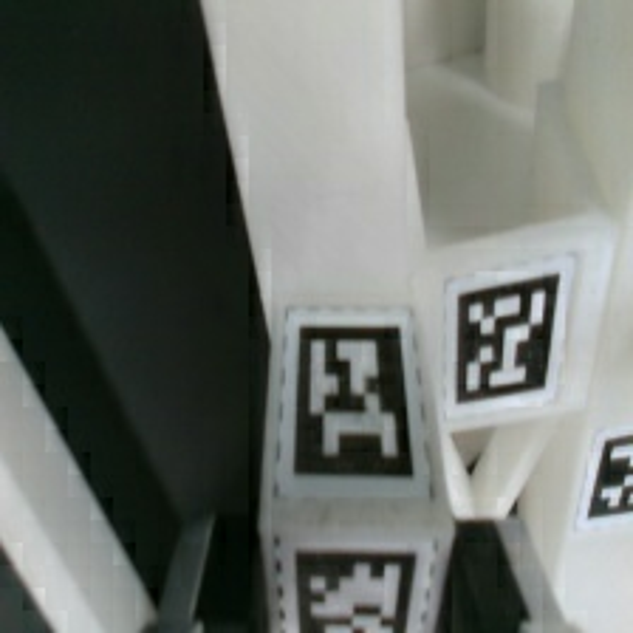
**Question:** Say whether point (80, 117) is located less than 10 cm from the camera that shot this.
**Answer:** no

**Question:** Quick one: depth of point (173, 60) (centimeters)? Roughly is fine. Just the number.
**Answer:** 19

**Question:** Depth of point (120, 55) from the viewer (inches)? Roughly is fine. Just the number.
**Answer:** 7

